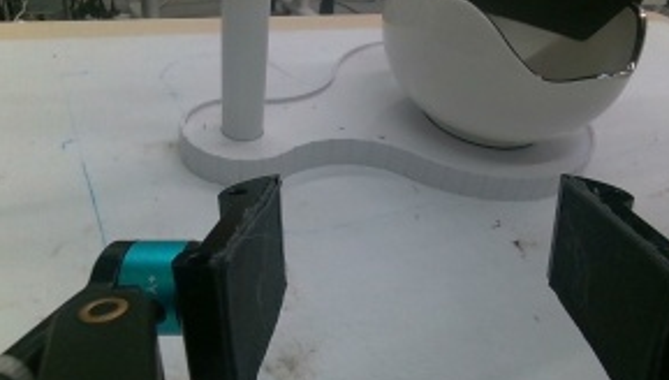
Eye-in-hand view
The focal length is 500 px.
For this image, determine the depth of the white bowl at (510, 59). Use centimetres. 21.4
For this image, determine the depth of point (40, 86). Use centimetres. 28.5
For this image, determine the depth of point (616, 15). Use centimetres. 26.0
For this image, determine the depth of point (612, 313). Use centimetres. 8.2
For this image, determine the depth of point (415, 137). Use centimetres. 27.2
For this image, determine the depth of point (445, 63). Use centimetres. 23.2
